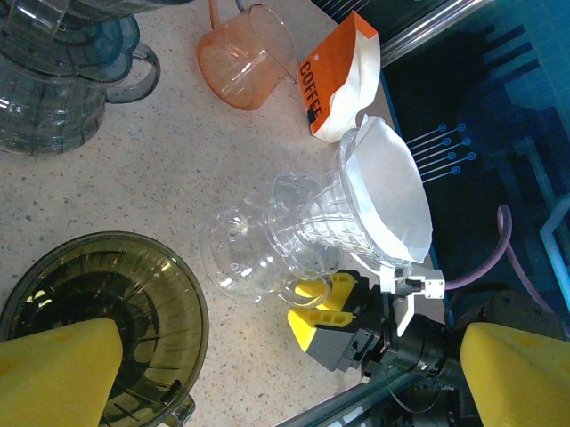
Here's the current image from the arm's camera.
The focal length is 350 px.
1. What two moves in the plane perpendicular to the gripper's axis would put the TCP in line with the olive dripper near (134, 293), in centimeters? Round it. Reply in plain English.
The sideways and vertical offset from the gripper's axis to the olive dripper near (134, 293) is 10 centimeters left and 8 centimeters down.
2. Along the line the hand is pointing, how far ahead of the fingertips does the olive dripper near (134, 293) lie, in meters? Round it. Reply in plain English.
Moving straight along its axis, the tool tip reaches the level of the olive dripper near (134, 293) after 0.11 meters.
